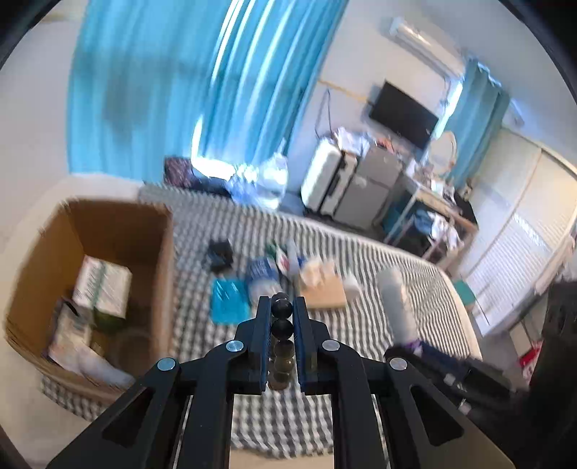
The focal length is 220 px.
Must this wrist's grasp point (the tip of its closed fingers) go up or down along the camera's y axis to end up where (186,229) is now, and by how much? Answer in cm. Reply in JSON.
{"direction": "up", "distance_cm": 7.5}

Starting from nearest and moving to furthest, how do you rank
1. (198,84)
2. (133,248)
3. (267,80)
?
(133,248) → (198,84) → (267,80)

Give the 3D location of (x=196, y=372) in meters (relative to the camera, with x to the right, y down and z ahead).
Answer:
(-0.032, 0.049, 0.072)

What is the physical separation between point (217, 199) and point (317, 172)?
1.37m

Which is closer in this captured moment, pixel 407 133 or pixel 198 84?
pixel 198 84

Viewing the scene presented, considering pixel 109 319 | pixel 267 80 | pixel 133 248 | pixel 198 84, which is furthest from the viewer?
pixel 267 80

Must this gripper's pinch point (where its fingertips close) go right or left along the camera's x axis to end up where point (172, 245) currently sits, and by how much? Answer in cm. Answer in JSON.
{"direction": "left", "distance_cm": 16.4}

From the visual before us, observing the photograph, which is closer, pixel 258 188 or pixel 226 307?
pixel 226 307

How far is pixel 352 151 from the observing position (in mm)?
1606

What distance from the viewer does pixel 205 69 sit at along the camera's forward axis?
133.2 centimetres

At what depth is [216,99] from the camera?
1671 mm

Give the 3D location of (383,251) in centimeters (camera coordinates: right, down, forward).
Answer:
(32.1, 1.5, 63.8)

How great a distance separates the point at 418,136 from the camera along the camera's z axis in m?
1.69

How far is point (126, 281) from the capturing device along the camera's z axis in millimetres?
259

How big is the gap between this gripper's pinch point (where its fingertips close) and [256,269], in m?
0.29

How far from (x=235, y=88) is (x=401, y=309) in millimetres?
2168

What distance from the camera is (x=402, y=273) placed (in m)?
0.59

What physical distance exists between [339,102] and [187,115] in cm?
132.9

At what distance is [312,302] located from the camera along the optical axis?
430 millimetres

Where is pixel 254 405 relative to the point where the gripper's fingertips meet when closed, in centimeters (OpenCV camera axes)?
(-3.9, 20.6, 14.2)

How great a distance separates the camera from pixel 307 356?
2.99 inches

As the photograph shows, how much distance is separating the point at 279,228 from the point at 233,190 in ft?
4.06

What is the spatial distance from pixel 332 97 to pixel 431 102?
1.07m

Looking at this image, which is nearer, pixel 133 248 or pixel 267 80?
pixel 133 248

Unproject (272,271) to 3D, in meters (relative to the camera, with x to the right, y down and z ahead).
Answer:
(-0.014, 0.047, 0.422)

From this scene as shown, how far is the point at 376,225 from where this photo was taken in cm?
223.7

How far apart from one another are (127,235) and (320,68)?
6.568 feet
